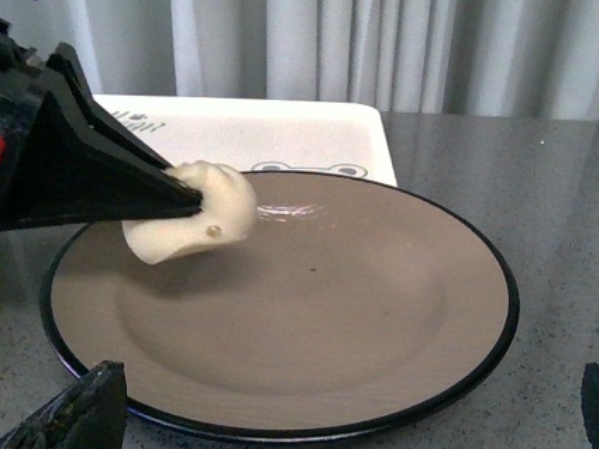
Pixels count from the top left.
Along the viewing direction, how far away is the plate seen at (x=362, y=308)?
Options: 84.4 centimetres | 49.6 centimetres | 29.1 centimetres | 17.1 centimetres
29.1 centimetres
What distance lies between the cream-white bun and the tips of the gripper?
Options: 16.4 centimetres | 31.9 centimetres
16.4 centimetres
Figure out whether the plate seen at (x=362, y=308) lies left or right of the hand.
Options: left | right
right
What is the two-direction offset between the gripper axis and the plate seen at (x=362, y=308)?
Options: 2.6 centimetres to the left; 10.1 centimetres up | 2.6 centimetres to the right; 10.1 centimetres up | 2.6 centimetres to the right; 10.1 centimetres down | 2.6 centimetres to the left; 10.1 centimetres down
2.6 centimetres to the right; 10.1 centimetres down
